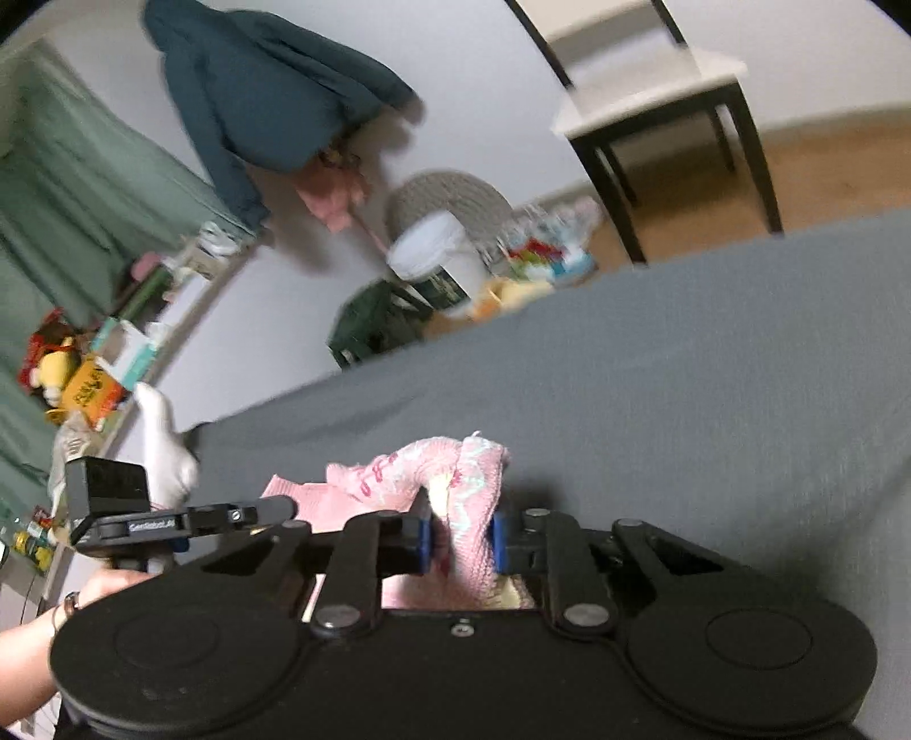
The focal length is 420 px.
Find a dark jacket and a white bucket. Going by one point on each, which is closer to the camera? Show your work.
Dark jacket: pixel (263, 91), depth: about 81.9 cm
White bucket: pixel (434, 255), depth: about 112.2 cm
Comparison: 81.9 < 112.2
Closer to the camera: dark jacket
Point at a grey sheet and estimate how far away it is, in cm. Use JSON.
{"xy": [726, 397], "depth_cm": 14.5}
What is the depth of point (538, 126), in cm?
106.4
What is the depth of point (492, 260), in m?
1.22
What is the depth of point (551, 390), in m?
0.21
